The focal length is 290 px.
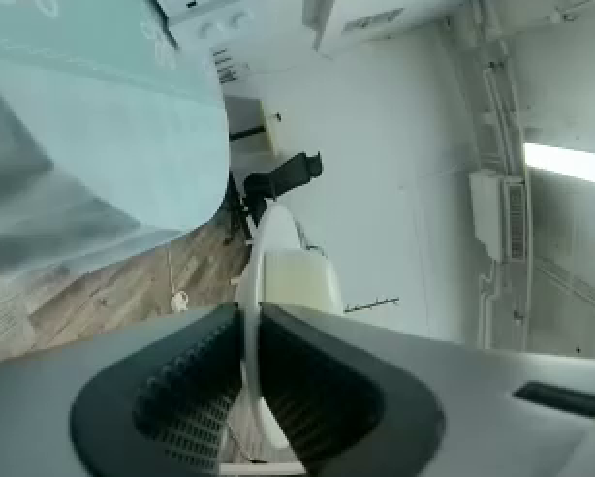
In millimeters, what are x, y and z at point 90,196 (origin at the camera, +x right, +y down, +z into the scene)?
(-241, -39, 290)

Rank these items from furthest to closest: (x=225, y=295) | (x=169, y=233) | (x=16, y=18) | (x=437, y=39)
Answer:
1. (x=437, y=39)
2. (x=225, y=295)
3. (x=169, y=233)
4. (x=16, y=18)

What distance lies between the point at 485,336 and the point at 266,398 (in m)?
4.585

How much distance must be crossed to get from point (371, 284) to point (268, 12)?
3510mm

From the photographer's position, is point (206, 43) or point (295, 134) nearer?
point (206, 43)

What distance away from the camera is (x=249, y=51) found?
7.900 ft

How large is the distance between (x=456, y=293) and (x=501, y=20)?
10.608 feet

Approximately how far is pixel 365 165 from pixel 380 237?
877 mm

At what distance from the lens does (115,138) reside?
33.3 centimetres

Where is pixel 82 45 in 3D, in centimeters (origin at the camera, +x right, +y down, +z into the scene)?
(-27.5, -23.8, 25.8)

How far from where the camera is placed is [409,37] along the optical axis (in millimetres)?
2906

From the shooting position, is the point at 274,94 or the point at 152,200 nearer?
the point at 152,200

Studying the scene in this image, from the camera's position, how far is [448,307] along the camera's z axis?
3.932 m

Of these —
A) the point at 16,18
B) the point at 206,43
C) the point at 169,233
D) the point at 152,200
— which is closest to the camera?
the point at 16,18

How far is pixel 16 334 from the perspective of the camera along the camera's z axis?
0.657m

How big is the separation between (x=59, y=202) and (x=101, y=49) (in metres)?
0.232

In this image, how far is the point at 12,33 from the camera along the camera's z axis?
15.4cm

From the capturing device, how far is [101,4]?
11.41 inches

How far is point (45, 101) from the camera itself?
0.211m

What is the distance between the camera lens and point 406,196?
135.65 inches

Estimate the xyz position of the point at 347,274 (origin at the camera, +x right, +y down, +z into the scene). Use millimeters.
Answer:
(609, 440, 3672)

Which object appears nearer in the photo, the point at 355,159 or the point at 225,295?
the point at 225,295

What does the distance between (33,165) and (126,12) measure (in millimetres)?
360
